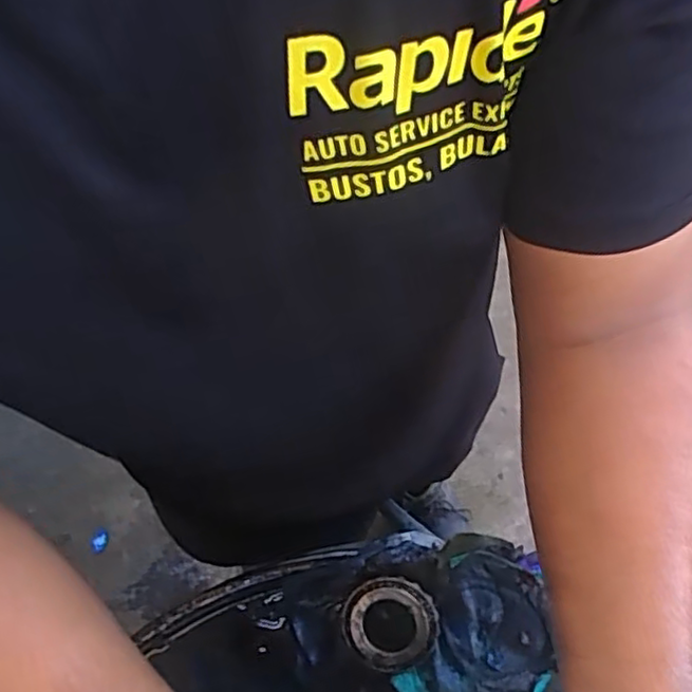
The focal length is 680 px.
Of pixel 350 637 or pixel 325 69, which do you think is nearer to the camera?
pixel 325 69

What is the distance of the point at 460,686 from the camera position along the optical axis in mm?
471

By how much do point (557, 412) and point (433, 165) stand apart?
0.506 feet

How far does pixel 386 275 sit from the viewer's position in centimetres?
27.9

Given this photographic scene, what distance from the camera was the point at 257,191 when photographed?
234mm

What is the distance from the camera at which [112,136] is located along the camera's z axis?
0.21 metres

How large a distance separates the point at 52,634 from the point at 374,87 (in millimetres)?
264

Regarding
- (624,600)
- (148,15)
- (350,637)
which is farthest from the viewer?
(350,637)

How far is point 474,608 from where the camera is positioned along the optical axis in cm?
47.7

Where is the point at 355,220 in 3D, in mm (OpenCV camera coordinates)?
(5, -42, 249)

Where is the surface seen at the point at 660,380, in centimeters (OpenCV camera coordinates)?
(14.8, 1.7, 30.2)

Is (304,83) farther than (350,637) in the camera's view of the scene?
No

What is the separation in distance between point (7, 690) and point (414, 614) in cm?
26.9

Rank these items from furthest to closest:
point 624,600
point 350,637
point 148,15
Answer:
point 350,637 > point 624,600 > point 148,15

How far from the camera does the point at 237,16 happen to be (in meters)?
0.20

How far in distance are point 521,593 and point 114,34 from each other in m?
0.42

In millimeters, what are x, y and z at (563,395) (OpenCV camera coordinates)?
(111, 27, 332)

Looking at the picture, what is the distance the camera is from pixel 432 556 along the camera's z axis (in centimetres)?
48.6

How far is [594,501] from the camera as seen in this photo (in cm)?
30.3

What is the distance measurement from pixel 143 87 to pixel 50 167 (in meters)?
0.04

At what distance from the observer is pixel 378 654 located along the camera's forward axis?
18.64 inches

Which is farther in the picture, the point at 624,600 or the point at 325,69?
the point at 624,600
